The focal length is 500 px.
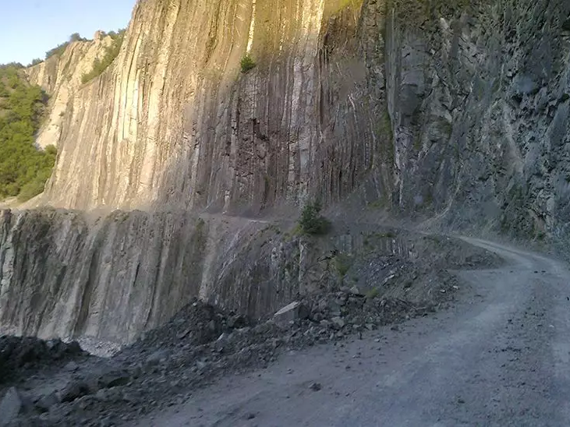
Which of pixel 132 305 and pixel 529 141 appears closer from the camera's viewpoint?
pixel 529 141

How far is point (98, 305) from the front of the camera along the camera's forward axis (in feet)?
99.8

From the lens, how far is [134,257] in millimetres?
30474

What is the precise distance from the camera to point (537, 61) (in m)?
17.0

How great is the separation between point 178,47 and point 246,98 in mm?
10362

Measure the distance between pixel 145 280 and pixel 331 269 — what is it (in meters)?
13.5

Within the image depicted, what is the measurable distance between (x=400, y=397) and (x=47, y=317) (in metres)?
31.0

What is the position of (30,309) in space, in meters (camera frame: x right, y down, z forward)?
(-16.17, 6.13, 31.89)

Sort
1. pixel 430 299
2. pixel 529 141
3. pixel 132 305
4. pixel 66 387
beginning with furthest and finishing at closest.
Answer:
pixel 132 305 → pixel 529 141 → pixel 430 299 → pixel 66 387

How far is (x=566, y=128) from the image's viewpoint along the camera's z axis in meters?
15.0

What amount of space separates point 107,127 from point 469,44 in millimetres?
30024

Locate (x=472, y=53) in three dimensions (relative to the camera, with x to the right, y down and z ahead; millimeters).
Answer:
(8376, -7140, 22264)

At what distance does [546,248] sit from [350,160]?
1381cm

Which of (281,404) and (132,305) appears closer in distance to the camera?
(281,404)

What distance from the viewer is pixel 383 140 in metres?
27.4

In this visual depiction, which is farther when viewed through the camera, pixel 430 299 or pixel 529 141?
pixel 529 141

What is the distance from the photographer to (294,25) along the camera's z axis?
3397 centimetres

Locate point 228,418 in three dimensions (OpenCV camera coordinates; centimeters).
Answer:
(-58, 211, 516)

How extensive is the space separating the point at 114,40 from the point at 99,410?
70.4 meters

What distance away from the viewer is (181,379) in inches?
252

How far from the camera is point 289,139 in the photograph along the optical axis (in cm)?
3075

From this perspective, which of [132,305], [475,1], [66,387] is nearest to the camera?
[66,387]

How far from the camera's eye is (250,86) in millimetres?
33541
